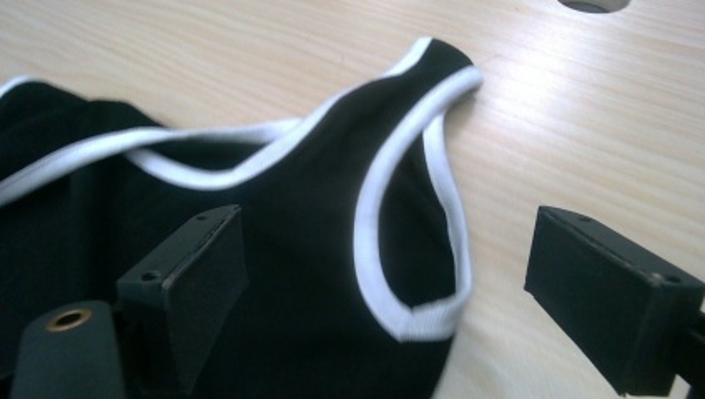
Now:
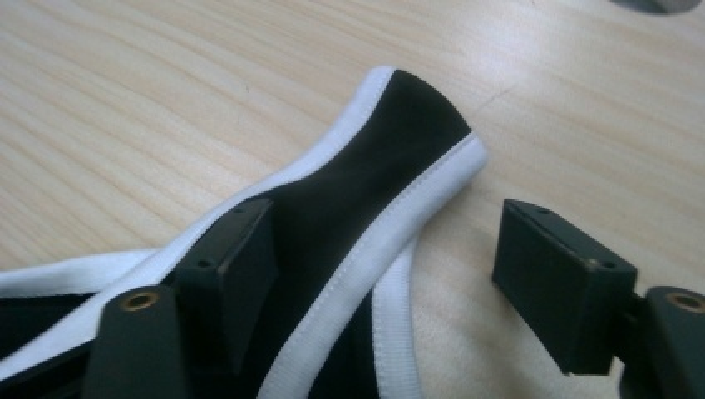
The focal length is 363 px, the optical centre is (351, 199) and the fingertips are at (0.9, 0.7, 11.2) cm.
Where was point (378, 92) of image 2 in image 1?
[422, 50]
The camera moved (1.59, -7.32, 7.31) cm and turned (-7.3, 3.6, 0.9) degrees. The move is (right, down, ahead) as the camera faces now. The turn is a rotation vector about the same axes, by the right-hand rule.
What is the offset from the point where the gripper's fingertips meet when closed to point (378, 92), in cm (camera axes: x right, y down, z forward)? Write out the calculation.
Same point in image 1: (422, 50)
Lens distortion: small
With the camera's turn undone = (422, 50) rotated by (7.3, -3.6, -0.9) degrees = (399, -6)
Disparity in y = -6 - 92 = -98 px
Pixels from centre = -6 - 199 = -205 px
Depth = (focal length * move down - pixels from centre * move ahead) / disparity = (363 * (-7.32) - (-205) * 7.31) / (-98) = (-2657.16 - (-1498.55)) / (-98) = -1158.61 / (-98) = 11.8 cm
Right of the camera = (x - centre x) * depth / focal length = (378 - 351) * 11.8 / 363 = 0.9 cm
Down from the camera = (y - centre y) * depth / focal length = (92 - 199) * 11.8 / 363 = -3.5 cm
From the fingertips = (right, down, depth) - fingertips = (0.9, -3.5, 11.8) - (0.9, 0.7, 11.2) = (0.0, -4.2, 0.6) cm
Is that point where the fingertips would close? no
